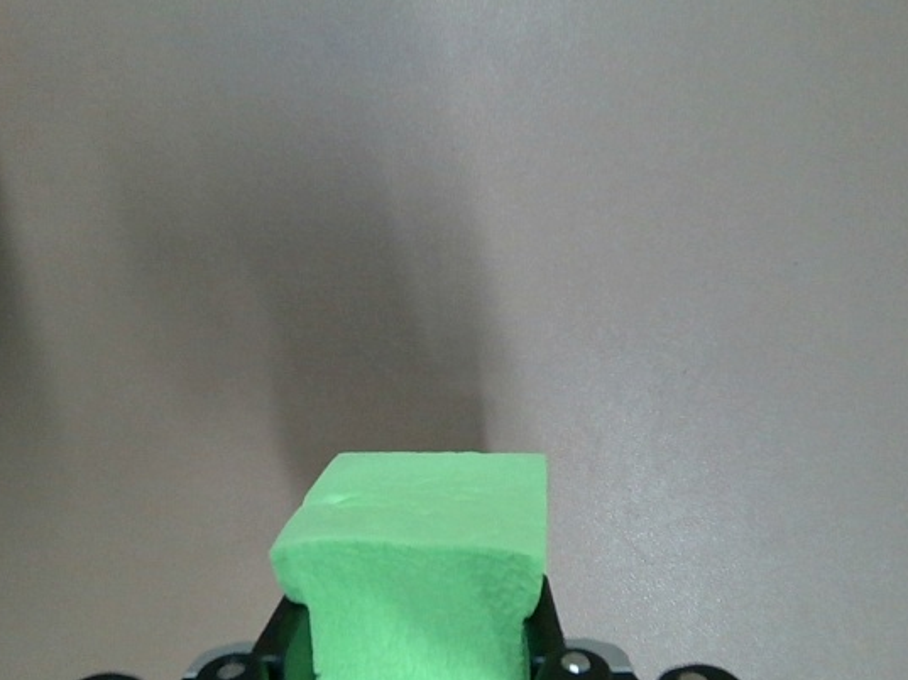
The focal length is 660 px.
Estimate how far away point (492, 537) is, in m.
0.137
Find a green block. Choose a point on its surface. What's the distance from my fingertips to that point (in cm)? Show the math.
Where the fingertips would meet: pixel (421, 606), depth ≈ 16.4 cm
Green block: pixel (413, 552), depth ≈ 13.4 cm
Ahead = object depth - fingertip depth = 13.4 - 16.4 = -3.0 cm
Right of the fingertips ≈ 0.0 cm
Down from the fingertips ≈ -2.2 cm
Distance = √(ahead² + right² + down²) = √((-3.0)² + 0.0² + (-2.2)²) = 3.7 cm
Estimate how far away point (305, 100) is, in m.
0.246
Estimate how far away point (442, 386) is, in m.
0.250
